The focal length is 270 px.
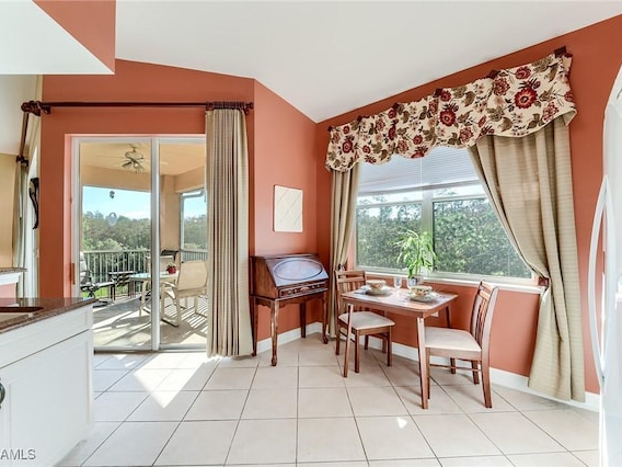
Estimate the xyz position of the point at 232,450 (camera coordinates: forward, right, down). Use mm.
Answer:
(1605, -470, 1296)

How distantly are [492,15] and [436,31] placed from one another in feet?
1.17

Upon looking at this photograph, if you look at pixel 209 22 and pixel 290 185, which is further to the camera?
pixel 290 185

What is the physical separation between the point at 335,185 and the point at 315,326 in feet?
6.25

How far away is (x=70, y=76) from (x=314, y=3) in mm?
2682

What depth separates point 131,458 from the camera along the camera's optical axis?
1535 millimetres

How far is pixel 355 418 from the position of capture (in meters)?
1.89

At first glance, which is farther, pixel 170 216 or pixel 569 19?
pixel 170 216

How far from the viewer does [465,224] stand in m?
2.62

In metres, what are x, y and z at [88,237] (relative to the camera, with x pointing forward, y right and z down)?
(2.91, -2.43, 0.04)

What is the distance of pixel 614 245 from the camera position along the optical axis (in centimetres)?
99

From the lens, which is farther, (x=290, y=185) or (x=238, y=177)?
(x=290, y=185)

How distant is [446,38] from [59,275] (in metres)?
4.22

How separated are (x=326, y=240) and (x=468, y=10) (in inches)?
100

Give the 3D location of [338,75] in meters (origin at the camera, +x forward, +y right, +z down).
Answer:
(2.69, 0.28, -1.59)

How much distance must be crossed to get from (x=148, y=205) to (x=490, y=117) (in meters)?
3.42

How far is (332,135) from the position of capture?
11.3ft

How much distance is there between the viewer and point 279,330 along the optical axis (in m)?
3.21

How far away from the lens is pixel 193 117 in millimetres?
2906

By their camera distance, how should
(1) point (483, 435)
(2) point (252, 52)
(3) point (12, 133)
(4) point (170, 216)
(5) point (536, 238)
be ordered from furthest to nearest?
(3) point (12, 133)
(4) point (170, 216)
(2) point (252, 52)
(5) point (536, 238)
(1) point (483, 435)

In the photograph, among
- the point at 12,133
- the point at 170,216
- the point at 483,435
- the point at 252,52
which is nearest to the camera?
the point at 483,435

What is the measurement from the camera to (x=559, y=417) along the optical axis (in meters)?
1.88
